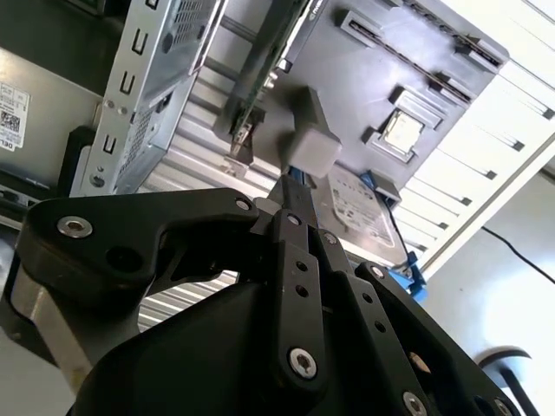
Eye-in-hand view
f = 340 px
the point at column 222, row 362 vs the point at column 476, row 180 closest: The point at column 222, row 362.
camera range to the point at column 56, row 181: 8.8 in.
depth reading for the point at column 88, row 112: 7.8 in.
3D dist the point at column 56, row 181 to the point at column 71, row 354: 7.8 in.
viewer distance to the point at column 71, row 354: 2.4 in.
